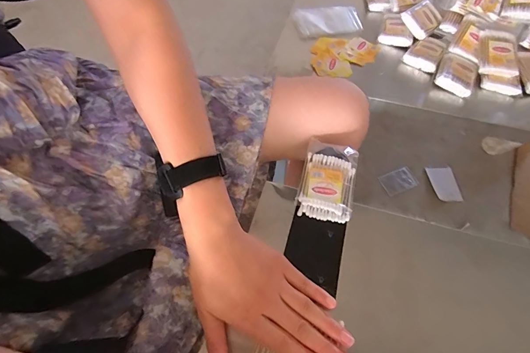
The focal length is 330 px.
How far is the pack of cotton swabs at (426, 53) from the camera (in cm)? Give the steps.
Endpoints: (431, 37), (417, 69)
Physical size ≈ 6.0 cm
Size in pixels = √((431 - 417)² + (69 - 37)²) = 35 px
Distance = focal length · physical size / size in pixels = 330 · 6.0 / 35 = 56.6 cm
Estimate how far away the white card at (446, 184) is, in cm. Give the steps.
Endpoints: (425, 168), (463, 200)
Physical size ≈ 14.5 cm
Size in pixels = √((463 - 425)² + (200 - 168)²) = 50 px
Distance = focal length · physical size / size in pixels = 330 · 14.5 / 50 = 95.7 cm
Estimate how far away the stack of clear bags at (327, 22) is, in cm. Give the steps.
Endpoints: (294, 24), (359, 19)
Physical size ≈ 12.0 cm
Size in pixels = √((359 - 294)² + (24 - 19)²) = 65 px
Distance = focal length · physical size / size in pixels = 330 · 12.0 / 65 = 60.9 cm
